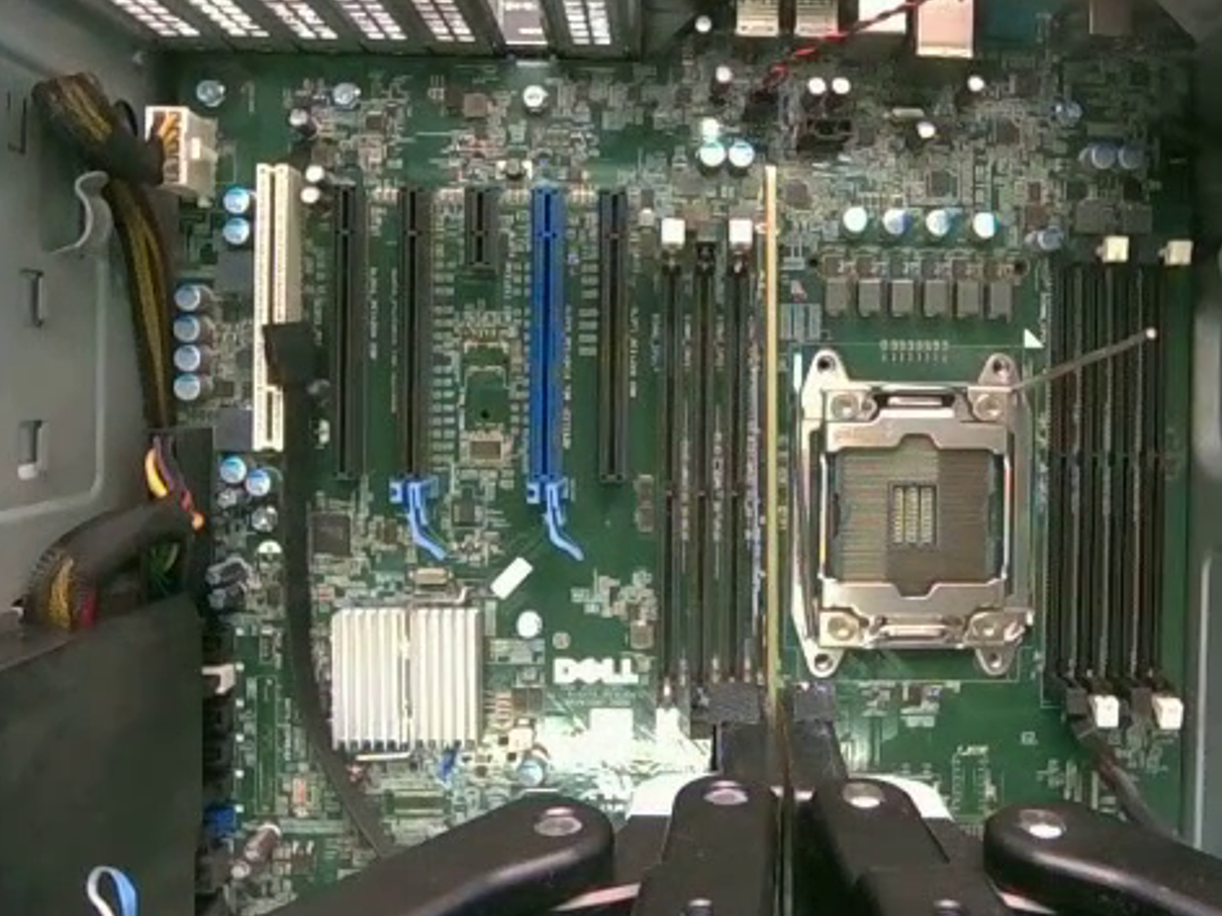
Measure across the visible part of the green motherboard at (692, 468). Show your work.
Actual size ≈ 30.6 cm
Endpoints: (222, 487), (1184, 449)
Size in the image = √((1184 − 222)² + (487 − 449)²) = 963 px
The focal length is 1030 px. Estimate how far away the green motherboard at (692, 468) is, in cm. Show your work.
Distance from the camera = focal length × actual size / size in the image = 1030 × 30.6 / 963 = 32.7 cm
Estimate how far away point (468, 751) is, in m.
0.32
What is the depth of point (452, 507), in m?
0.32
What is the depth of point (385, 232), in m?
0.32
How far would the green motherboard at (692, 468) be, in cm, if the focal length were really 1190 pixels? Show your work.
Distance from the camera = focal length × actual size / size in the image = 1190 × 30.6 / 963 = 37.8 cm
